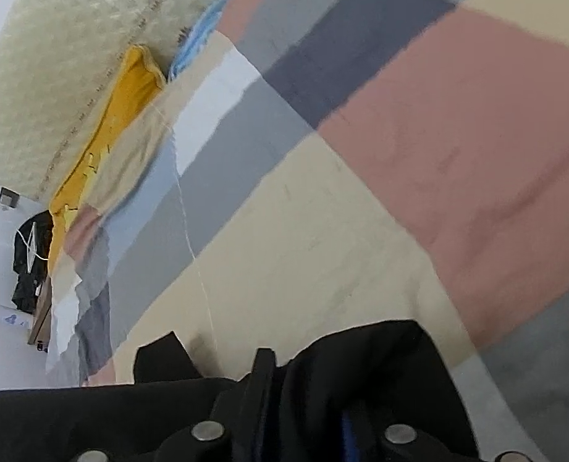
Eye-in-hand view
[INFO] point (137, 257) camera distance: 551 mm
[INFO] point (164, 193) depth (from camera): 551 mm
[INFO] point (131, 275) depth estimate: 550 mm
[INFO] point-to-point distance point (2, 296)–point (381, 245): 1646 mm
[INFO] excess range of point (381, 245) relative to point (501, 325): 77 mm
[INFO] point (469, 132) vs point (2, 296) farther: Point (2, 296)
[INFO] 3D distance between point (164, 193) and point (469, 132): 449 mm
